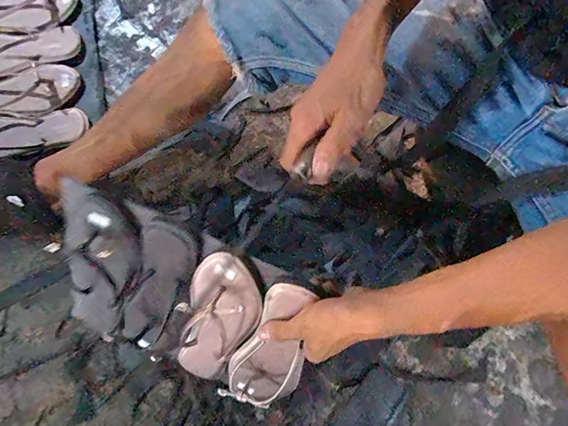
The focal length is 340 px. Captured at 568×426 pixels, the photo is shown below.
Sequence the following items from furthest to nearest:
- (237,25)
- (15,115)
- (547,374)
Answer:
(15,115), (547,374), (237,25)

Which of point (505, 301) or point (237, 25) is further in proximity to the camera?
point (237, 25)

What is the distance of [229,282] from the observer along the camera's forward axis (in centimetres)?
40.6

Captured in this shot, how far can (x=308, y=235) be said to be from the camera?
59.2cm

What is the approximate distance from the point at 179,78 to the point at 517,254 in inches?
17.61

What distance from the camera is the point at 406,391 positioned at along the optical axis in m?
0.521

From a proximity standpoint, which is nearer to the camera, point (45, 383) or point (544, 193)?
point (544, 193)

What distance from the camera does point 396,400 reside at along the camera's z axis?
20.35 inches

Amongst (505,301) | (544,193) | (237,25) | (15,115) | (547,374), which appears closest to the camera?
(505,301)

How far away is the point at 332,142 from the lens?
0.324m

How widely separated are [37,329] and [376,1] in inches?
25.74

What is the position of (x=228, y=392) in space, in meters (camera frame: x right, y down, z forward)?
(-0.072, 0.235, 0.449)

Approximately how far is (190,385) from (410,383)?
34.0 cm

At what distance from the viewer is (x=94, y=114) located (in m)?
0.618

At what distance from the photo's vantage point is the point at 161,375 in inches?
21.09

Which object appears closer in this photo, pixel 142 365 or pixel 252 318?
pixel 252 318

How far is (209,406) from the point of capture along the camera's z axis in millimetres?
519

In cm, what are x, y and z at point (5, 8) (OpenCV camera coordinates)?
(-50.5, -37.2, 62.7)

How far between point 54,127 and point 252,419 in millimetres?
583

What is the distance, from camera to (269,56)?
0.432m

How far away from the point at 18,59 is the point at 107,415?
2.048 feet

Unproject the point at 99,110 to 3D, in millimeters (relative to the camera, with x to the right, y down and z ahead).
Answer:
(-333, -184, 620)

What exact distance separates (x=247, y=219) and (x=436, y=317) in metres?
0.348
